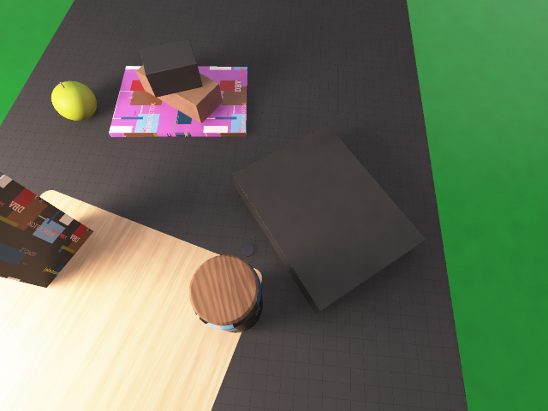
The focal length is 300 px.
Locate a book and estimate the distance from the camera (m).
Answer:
(173, 122), 0.532 m

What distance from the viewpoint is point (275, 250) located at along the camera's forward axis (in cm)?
44.9

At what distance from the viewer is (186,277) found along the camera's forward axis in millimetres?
430

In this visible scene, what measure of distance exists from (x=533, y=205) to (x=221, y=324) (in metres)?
1.711

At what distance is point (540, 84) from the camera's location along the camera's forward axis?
5.694ft

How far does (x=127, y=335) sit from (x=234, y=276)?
22.0 centimetres

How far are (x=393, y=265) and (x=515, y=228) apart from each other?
4.242 feet

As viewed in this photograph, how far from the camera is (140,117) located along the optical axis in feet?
1.756

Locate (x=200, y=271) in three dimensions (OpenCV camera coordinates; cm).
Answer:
(-7.0, 6.3, 28.6)

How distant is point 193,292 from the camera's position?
27.8 centimetres

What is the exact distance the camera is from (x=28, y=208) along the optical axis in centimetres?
34.1

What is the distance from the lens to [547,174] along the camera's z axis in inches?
58.33

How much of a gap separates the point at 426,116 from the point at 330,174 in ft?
4.732

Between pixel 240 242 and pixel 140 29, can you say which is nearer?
pixel 240 242

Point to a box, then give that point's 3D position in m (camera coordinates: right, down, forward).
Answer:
(171, 68), at (-0.157, -0.211, 0.459)

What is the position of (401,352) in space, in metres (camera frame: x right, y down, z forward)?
(0.168, 0.194, 0.397)

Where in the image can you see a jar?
[226, 294]

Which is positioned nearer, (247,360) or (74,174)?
(247,360)

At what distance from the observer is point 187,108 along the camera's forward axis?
51.5 centimetres

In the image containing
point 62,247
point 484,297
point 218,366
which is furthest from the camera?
point 484,297
